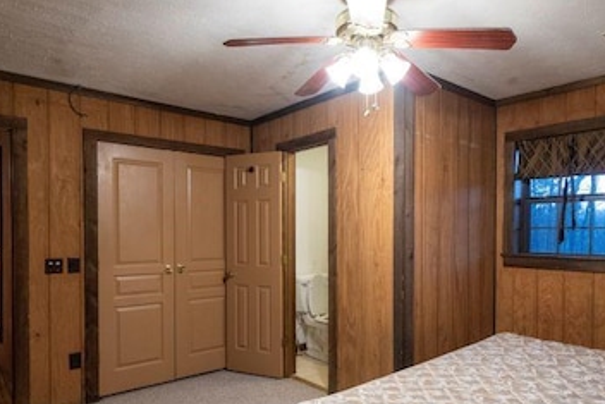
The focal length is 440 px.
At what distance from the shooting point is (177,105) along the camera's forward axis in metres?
3.95

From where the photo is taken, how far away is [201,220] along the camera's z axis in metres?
4.18

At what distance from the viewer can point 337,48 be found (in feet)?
8.81

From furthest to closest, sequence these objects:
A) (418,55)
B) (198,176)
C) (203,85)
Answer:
(198,176) → (203,85) → (418,55)

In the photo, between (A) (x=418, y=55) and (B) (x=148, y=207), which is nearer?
(A) (x=418, y=55)

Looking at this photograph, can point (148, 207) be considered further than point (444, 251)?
Yes

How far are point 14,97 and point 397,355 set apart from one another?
3203 millimetres

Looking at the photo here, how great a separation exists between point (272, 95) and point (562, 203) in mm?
2460

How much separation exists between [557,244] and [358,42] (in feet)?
8.31

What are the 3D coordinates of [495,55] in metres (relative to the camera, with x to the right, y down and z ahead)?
(1.23, -0.91, 2.82)

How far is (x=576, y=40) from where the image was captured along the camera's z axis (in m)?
2.56

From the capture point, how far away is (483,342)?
8.81ft

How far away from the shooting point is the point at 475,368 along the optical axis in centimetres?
220

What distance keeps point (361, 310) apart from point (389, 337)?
12.0 inches

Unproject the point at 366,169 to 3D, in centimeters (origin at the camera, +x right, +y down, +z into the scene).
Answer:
(48, -23, 325)

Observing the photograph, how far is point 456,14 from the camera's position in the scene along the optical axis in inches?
87.6

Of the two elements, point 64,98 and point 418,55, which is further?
point 64,98

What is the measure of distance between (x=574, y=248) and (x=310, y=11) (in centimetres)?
268

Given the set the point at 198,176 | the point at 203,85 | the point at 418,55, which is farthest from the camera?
the point at 198,176

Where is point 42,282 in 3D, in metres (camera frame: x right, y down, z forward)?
(-1.87, 0.60, 3.32)

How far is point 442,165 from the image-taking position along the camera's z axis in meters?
3.28

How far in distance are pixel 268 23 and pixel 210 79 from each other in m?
1.02

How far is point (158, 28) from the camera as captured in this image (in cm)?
253
